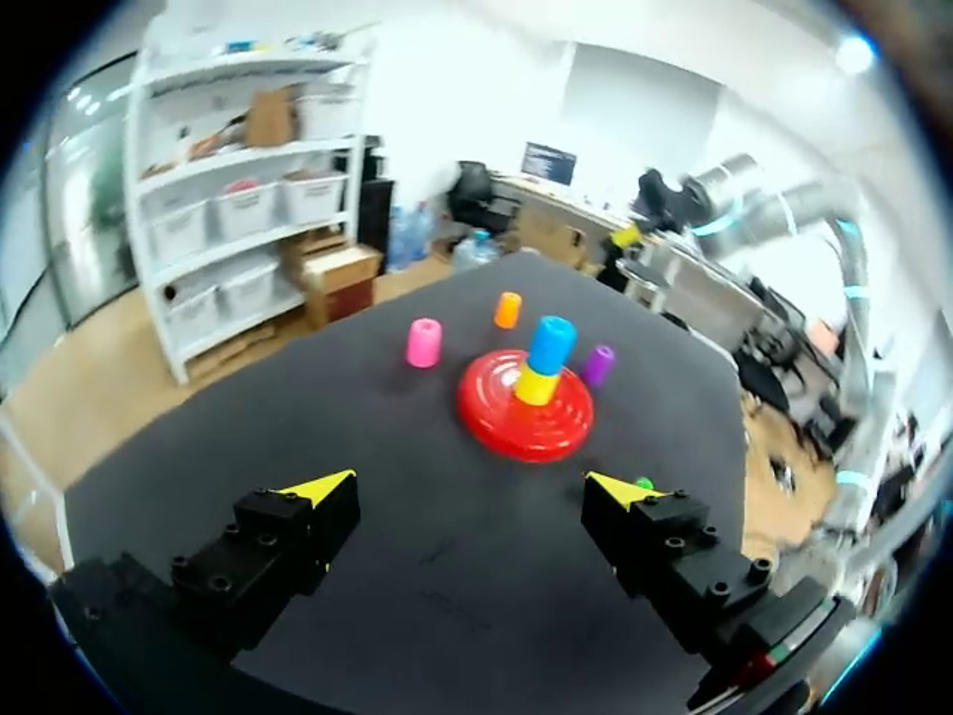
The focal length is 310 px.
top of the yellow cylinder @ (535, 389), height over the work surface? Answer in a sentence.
It reaches 6.1cm.
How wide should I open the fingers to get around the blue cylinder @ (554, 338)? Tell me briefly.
The blue cylinder @ (554, 338): about 4.2cm.
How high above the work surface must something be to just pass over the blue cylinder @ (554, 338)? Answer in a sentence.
It reaches 12.4cm.
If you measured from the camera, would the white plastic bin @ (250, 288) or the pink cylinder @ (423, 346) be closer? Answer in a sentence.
The closer one is the pink cylinder.
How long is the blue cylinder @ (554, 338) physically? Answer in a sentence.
I make the blue cylinder @ (554, 338) about 6.6cm.
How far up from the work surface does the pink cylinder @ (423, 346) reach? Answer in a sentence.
I'd say 5.3cm.
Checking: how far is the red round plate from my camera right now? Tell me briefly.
34.0cm from the camera.
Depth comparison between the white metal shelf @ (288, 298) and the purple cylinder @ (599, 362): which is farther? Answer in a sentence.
The white metal shelf is deeper.
